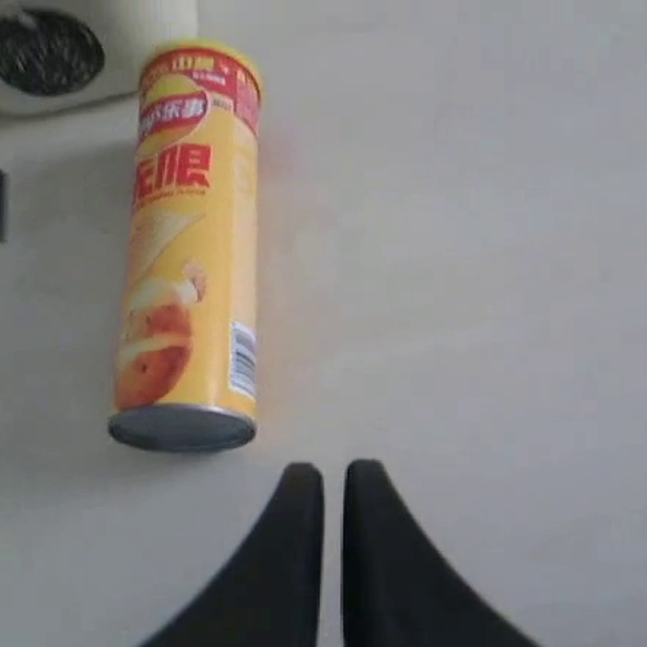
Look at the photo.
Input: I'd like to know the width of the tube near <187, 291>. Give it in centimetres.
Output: 6.1
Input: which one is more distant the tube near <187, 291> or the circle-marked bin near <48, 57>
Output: circle-marked bin
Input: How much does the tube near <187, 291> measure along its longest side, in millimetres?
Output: 219
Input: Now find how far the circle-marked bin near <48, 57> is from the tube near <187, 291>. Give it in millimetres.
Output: 202
